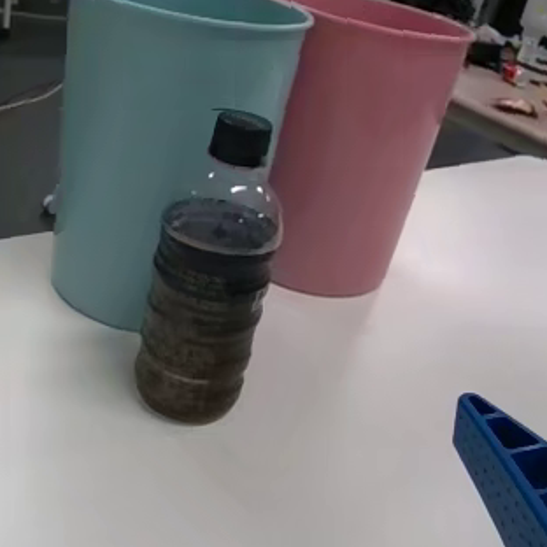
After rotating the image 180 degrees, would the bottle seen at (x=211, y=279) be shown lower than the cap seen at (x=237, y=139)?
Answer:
No
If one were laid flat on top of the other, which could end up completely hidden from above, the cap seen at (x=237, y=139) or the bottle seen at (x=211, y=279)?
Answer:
The cap
